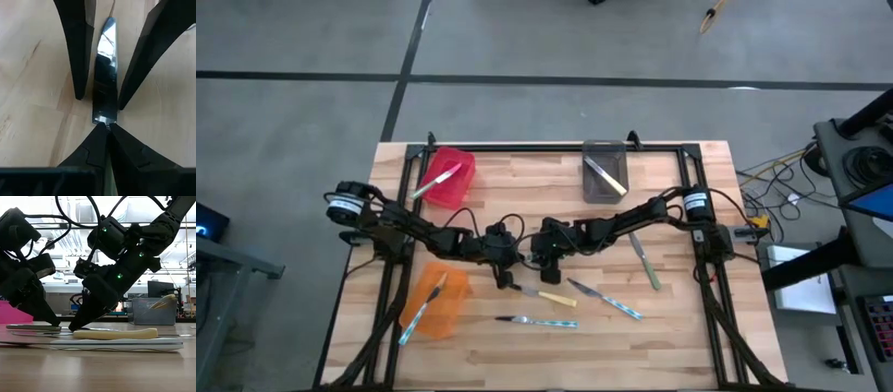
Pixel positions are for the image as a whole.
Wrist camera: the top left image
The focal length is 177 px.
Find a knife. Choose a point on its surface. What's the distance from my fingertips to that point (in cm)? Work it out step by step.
Where the fingertips would meet: at (107, 130), depth ~ 11.0 cm
Knife: at (104, 65), depth ~ 13.6 cm
Ahead = object depth - fingertip depth = 13.6 - 11.0 = 2.6 cm
Right of the fingertips ~ 0.0 cm
Down from the fingertips ~ -4.5 cm
Straight-line distance = sqrt(ahead**2 + right**2 + down**2) = sqrt(2.6**2 + 0.0**2 + (-4.5)**2) = 5.2 cm
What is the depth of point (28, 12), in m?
0.156
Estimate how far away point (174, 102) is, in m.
0.129
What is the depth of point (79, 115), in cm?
11.9
